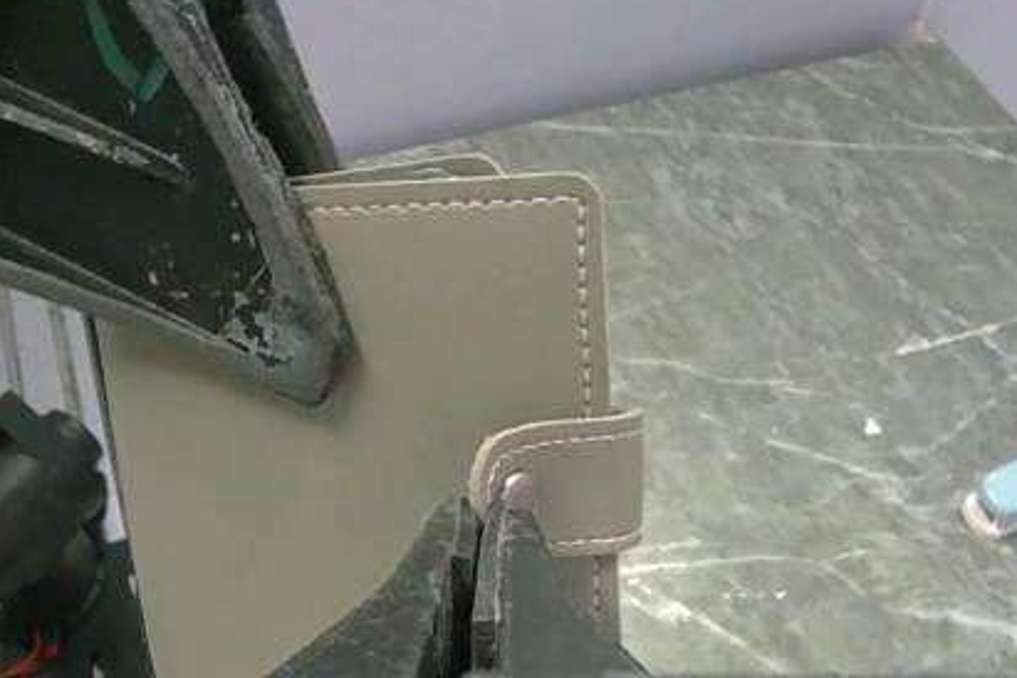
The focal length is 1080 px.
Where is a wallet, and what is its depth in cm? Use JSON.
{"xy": [283, 493], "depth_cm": 16.9}
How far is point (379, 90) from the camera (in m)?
0.757
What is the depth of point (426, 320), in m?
0.158
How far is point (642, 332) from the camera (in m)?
0.700
